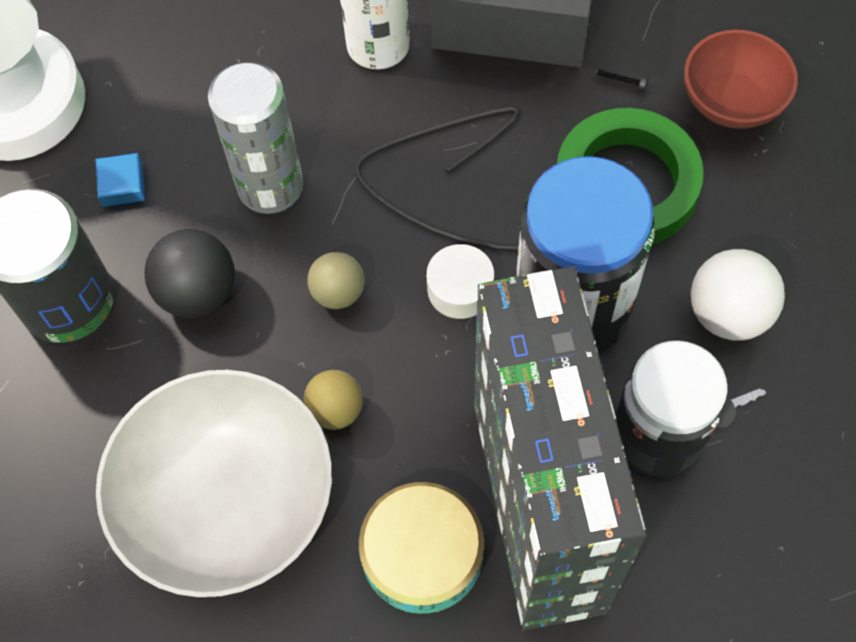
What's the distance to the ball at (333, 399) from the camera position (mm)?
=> 887 mm.
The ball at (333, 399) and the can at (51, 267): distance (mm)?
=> 214 mm.
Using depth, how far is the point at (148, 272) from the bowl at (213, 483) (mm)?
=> 162 mm.
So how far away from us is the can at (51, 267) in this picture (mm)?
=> 861 mm.
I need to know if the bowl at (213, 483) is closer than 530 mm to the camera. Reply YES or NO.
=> NO.
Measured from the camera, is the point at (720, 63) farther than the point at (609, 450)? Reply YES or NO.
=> YES.
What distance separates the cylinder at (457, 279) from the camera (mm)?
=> 942 mm.
